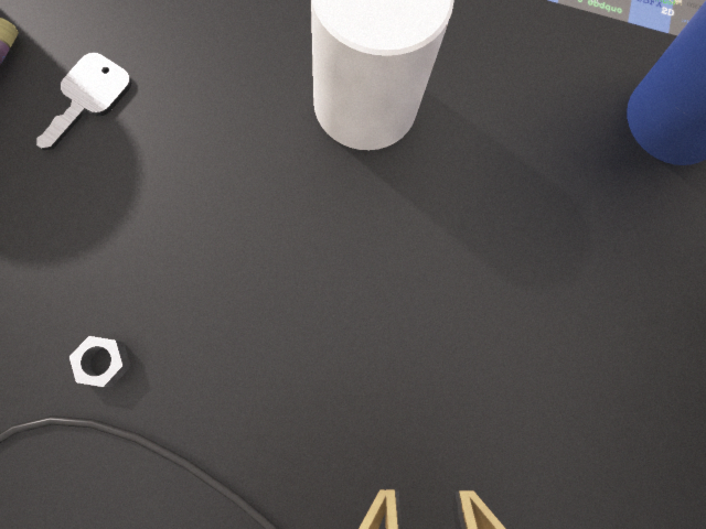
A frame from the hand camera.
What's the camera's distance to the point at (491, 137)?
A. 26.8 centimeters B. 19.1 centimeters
A

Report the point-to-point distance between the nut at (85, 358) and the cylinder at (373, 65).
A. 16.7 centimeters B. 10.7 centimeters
A

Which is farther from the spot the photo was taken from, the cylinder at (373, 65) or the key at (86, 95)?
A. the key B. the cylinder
A

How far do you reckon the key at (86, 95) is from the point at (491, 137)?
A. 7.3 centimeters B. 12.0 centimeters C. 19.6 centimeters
C

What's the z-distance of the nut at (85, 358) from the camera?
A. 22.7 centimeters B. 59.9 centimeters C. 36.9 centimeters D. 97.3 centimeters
A

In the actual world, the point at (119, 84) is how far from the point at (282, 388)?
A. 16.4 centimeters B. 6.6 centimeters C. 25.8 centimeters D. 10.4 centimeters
A

